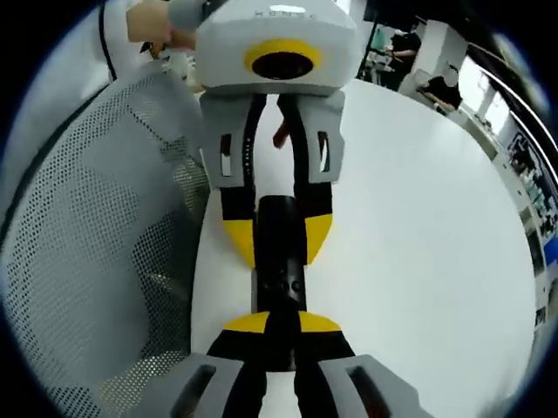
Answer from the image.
Of the two, point (x=248, y=104) and point (x=365, y=155), which is closest to the camera?
a. point (x=248, y=104)
b. point (x=365, y=155)
a
Answer this for the image: point (x=260, y=168) closer to the camera than point (x=256, y=324)?
a. No
b. Yes
a
Can you tell how far point (x=307, y=235) is from the camera?
a. 0.14 metres
b. 0.26 metres
a
Estimate the distance between the camera and point (x=332, y=114).
a. 0.10 metres
b. 0.05 metres
c. 0.01 metres
d. 0.02 metres
a
For this image, determine the depth of point (x=339, y=138).
a. 0.15 metres
b. 0.11 metres
b
Please determine how far apart point (x=339, y=138) and point (x=248, y=104) are.
a. 0.11 metres
b. 0.06 metres
b
